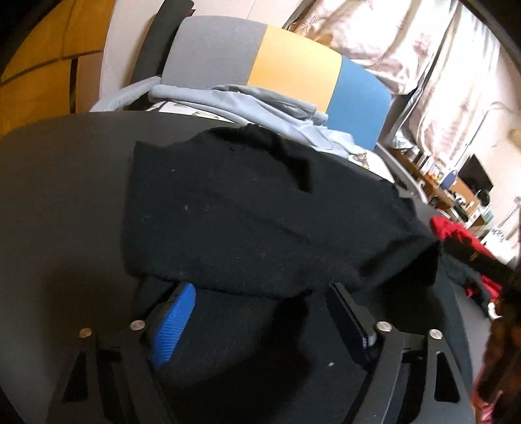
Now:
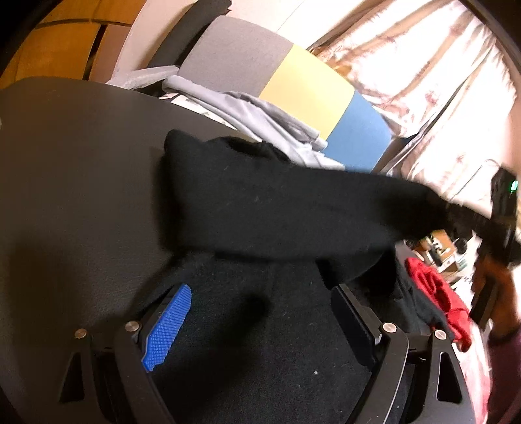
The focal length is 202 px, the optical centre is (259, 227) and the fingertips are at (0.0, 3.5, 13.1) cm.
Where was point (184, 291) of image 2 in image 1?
[188, 290]
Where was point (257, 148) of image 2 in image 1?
[241, 133]
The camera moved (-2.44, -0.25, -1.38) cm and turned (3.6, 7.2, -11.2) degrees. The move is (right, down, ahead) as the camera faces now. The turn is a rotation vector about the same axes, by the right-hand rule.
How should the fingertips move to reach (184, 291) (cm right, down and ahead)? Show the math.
Same point in image 1: (188, 290)
Lens distortion: too large to triangulate
Depth by eye ≈ 11.1 cm
Right of the camera ≈ -4.6 cm
Down from the camera ≈ 3.9 cm
Offset = (right, down, depth) − fingertips = (-4.6, 3.9, 11.1) − (0.0, 3.5, 13.1) = (-4.6, 0.4, -2.0) cm
Between the fingers? maybe
